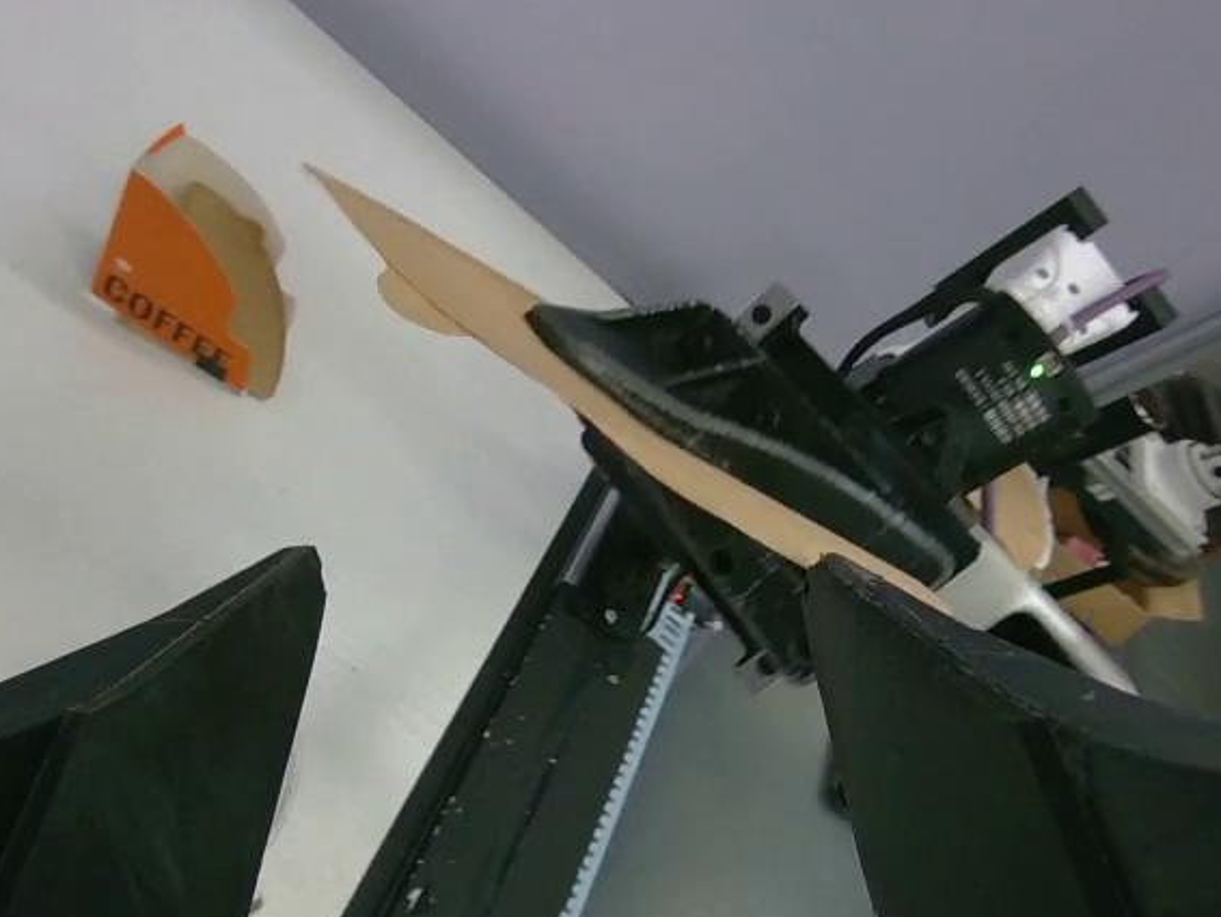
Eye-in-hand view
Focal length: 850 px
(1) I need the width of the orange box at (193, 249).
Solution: Something like 0.130 meters.
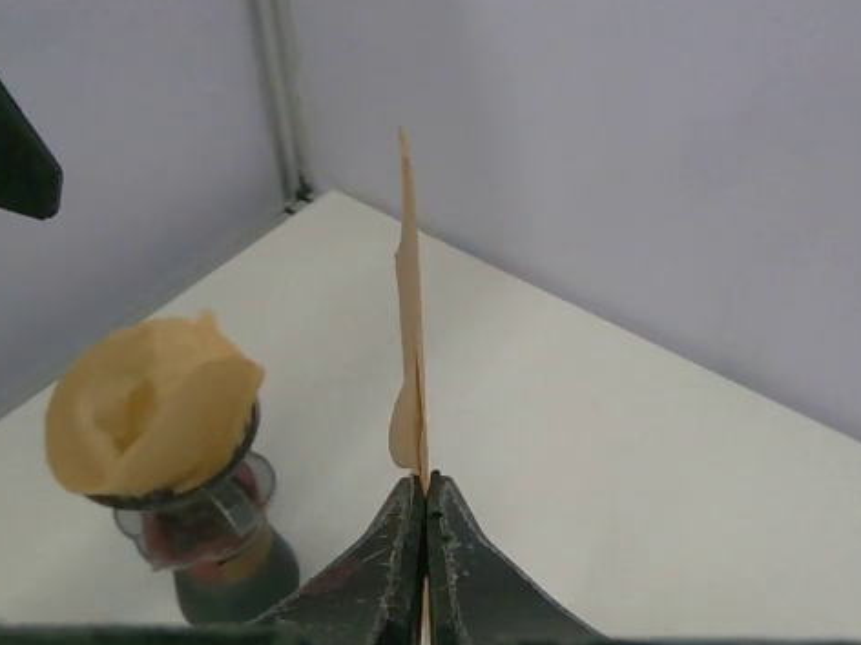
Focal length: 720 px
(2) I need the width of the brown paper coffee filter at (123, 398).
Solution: Something like 0.105 meters.
